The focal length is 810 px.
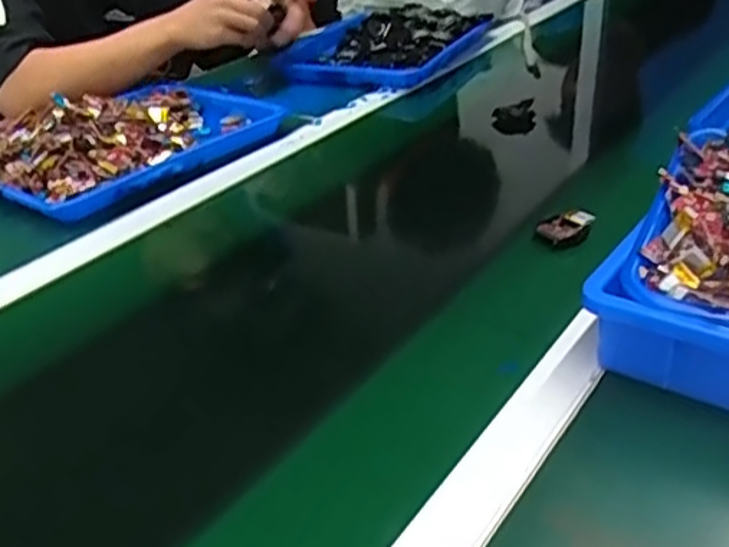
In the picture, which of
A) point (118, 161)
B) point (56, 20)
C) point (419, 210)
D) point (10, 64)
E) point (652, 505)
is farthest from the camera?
point (419, 210)

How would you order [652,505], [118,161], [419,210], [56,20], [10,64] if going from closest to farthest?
[652,505], [118,161], [10,64], [56,20], [419,210]

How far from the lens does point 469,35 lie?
124.2 cm

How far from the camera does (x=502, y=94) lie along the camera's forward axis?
1.523 meters

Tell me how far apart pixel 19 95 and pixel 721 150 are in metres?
0.831

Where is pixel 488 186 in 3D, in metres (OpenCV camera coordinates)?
(0.283, -0.199, 1.841)

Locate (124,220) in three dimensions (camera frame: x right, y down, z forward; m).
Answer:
(-0.236, -0.052, 0.800)

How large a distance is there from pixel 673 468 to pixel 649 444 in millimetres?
28

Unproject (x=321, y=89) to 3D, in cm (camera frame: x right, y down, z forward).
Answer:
(-5.8, -24.8, 109.2)

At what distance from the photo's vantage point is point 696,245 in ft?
1.668

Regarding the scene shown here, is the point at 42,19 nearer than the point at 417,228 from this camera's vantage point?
Yes

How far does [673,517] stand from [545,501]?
71 mm

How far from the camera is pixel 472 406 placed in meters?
0.517

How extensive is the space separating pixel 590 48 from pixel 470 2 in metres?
0.421

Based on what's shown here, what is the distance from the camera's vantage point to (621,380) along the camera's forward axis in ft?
1.752

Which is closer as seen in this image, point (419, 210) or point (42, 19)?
point (42, 19)

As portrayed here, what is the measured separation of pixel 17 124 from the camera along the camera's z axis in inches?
35.54

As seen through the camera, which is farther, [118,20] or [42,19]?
[118,20]

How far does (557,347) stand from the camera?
55.9cm

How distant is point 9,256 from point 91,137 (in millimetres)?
166

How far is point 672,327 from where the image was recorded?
0.479m

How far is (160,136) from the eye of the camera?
0.900 metres

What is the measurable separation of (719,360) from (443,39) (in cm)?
80.1
